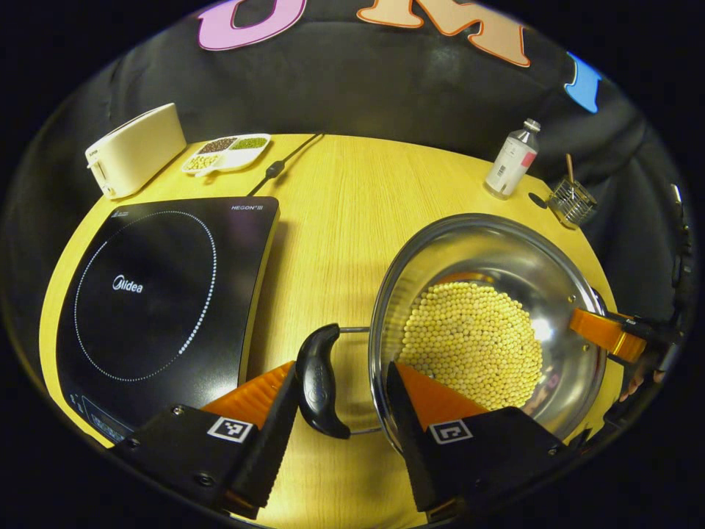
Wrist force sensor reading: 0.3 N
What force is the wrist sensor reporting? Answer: The wrist sensor is reporting a force of 0.3 N.
Between the cooktop at (159, 294) and the table at (331, 221), how far is it? Answer: The distance is about 203mm.
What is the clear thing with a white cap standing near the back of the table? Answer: It is a bottle with a pale label.
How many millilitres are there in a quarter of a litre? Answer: 250 millilitres
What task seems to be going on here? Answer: Grippers seem to be taking hold of a metal pot, perhaps to move it for cooking.
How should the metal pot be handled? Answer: Grip it firmly by its handles and keep it level so that nothing inside spills.
